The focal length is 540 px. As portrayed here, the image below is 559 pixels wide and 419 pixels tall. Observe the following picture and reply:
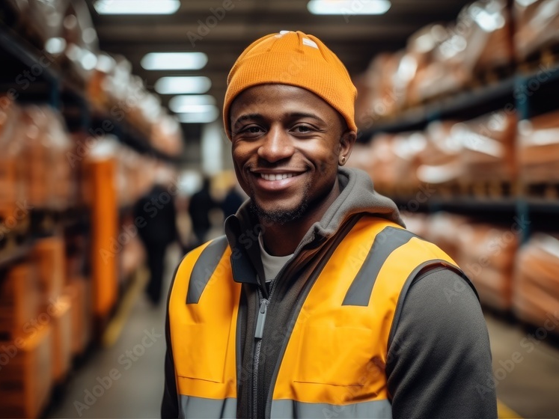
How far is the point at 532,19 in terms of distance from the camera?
484 centimetres

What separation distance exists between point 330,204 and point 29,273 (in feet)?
9.62

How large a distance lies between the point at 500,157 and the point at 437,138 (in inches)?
55.7

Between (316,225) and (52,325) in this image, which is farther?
(52,325)

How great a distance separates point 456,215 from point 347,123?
5.84m

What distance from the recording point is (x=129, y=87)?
9.77m

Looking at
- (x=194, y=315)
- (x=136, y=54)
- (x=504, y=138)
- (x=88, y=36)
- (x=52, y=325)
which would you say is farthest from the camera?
(x=136, y=54)

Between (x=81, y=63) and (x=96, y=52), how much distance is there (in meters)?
1.49

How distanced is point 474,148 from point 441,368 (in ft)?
16.4

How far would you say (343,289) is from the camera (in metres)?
1.54

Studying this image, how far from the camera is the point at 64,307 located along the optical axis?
4.85 meters

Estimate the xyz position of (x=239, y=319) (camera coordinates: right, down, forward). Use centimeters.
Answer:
(-12, 34, 167)

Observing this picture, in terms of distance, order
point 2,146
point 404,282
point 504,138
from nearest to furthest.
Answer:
point 404,282, point 2,146, point 504,138

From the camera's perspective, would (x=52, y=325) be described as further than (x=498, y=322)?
No

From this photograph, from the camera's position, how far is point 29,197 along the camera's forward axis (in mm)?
4044

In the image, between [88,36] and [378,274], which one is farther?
[88,36]

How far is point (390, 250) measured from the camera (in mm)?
1561

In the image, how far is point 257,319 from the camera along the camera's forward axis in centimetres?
162

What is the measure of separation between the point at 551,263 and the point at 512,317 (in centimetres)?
123

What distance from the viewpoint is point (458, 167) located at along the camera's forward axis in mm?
6344

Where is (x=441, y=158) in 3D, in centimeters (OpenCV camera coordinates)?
(206, -65, 675)

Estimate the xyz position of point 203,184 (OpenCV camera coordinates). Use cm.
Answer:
(-138, -46, 987)

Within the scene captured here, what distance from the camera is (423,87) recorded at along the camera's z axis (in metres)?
7.55
